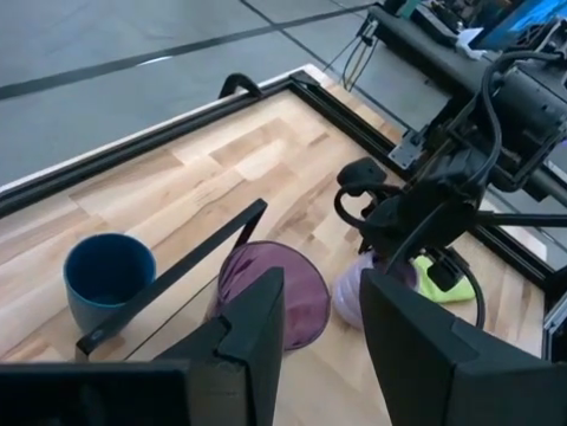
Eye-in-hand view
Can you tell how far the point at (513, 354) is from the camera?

Around 2.4 inches.

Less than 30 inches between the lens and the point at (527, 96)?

Yes.

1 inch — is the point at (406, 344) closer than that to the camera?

No.

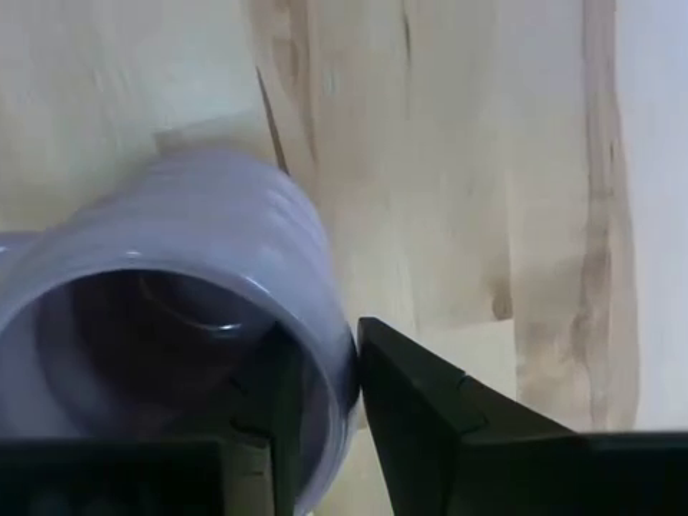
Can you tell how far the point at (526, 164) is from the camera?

Around 7.5 inches.

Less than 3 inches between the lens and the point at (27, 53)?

No.

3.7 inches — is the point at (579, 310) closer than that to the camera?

No.

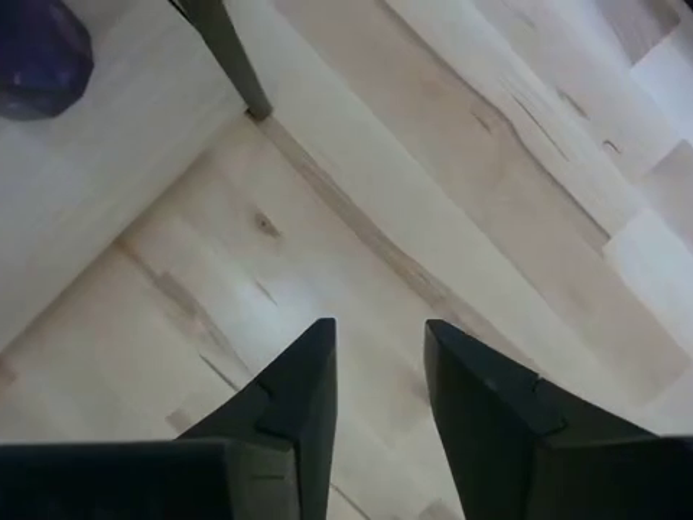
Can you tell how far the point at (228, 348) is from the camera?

Around 11.2 inches.

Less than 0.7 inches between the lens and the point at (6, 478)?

No.

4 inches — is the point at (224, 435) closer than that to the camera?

Yes.

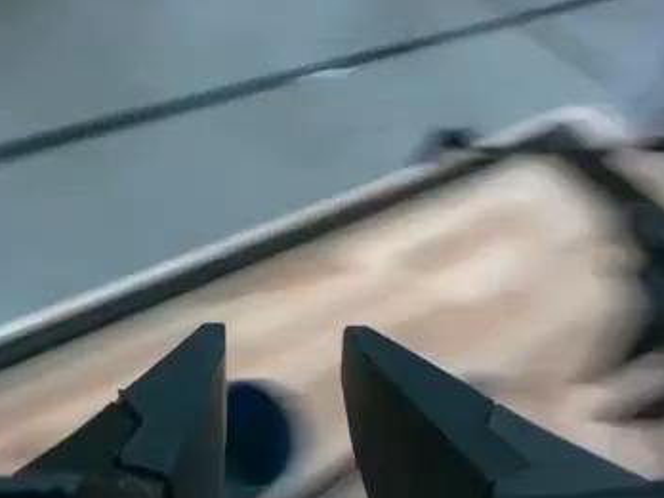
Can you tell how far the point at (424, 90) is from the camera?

Around 96.6 inches.

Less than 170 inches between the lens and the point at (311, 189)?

Yes.

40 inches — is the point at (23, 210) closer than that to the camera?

No.

